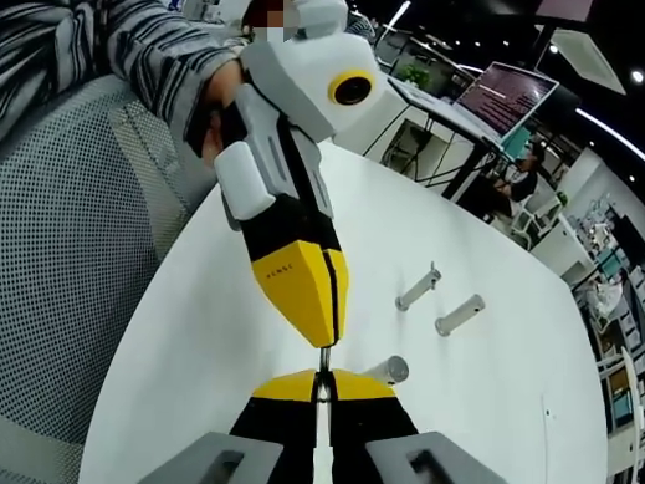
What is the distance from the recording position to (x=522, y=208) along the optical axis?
5.988ft

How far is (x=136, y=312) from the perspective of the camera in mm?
168

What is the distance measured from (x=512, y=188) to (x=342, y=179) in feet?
6.881

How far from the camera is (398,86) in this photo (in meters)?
0.518

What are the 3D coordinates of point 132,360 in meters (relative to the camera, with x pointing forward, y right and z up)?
(0.143, -0.140, -0.086)

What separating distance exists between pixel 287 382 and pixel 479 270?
434 mm

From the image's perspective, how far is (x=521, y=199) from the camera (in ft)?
5.845

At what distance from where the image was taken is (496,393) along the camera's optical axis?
9.55 inches

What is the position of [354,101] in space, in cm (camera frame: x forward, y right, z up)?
(13.8, 2.0, 8.2)

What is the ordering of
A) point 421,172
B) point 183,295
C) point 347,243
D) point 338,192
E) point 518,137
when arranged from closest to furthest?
point 183,295, point 347,243, point 338,192, point 518,137, point 421,172

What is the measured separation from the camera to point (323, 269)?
111 mm

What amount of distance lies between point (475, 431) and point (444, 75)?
5.404m

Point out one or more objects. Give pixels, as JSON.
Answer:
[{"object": "mesh chair", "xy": [34, 286]}]

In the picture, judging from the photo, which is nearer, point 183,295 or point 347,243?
point 183,295

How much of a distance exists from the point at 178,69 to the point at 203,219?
0.165m

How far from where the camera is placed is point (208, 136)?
0.145 m

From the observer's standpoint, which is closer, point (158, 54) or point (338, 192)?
point (158, 54)

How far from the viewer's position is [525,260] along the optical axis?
57.0 cm
